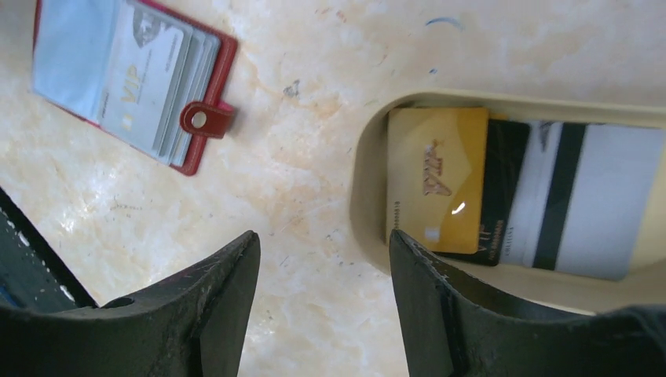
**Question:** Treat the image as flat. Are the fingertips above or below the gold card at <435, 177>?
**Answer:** Below.

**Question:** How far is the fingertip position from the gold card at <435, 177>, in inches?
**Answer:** 3.5 in.

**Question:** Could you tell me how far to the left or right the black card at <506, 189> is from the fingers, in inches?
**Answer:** 4.1 in to the right.

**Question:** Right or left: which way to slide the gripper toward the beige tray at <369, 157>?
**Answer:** Right.

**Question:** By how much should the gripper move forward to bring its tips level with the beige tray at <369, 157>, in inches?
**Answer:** 2.6 in.

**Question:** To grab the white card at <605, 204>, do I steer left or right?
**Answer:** Right.

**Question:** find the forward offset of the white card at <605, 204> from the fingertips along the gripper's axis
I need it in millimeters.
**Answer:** 38 mm.

